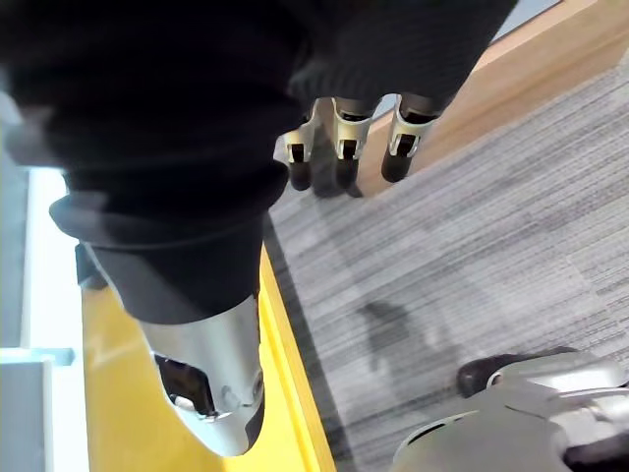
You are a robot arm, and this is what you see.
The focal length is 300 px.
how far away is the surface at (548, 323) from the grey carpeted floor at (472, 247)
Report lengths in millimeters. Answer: It's about 168 millimeters.
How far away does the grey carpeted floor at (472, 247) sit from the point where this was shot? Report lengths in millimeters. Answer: The camera is 563 millimeters from the grey carpeted floor at (472, 247).
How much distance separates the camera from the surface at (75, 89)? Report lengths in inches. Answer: Depth: 1.6 inches.
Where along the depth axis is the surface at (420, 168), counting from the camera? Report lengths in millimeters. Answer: 637 millimeters or so.
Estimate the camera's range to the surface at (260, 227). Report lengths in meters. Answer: 0.080 meters.
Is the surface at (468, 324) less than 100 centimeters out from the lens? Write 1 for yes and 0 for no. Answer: 1
